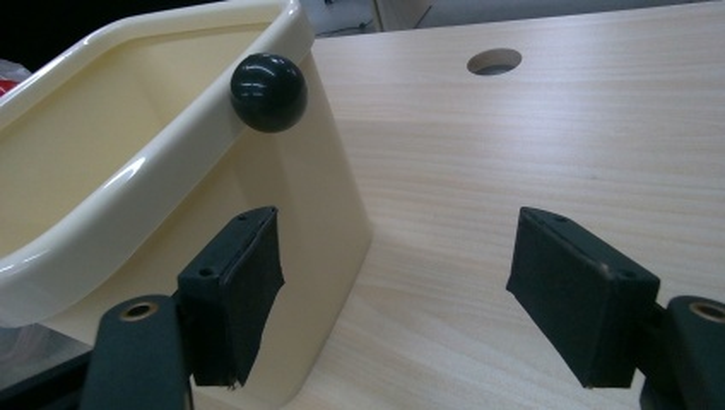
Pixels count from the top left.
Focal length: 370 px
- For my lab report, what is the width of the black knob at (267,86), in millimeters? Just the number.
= 24
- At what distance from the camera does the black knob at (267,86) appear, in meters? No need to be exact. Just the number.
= 0.12
